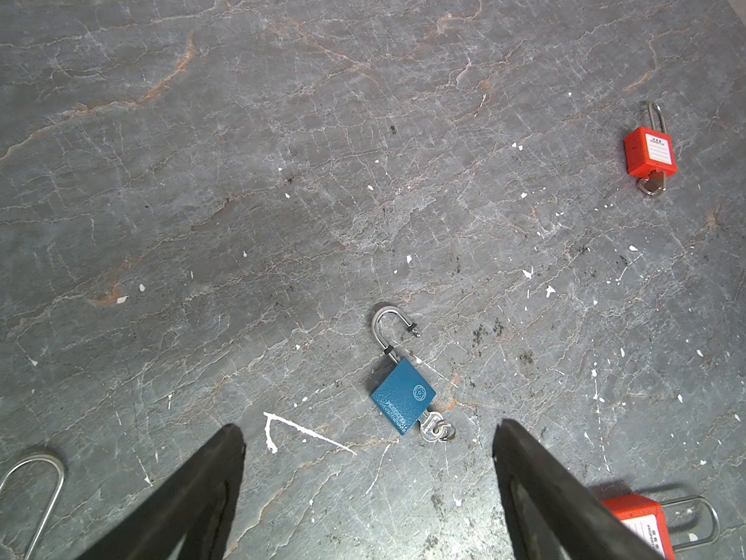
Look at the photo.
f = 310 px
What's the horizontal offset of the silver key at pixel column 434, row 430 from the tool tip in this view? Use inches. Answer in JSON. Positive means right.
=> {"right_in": 1.9}
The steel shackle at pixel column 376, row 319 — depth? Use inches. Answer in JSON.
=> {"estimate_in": 9.6}
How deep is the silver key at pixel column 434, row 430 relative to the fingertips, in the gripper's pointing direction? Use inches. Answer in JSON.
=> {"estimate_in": 3.6}
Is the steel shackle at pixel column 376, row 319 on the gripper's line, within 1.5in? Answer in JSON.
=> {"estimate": false}
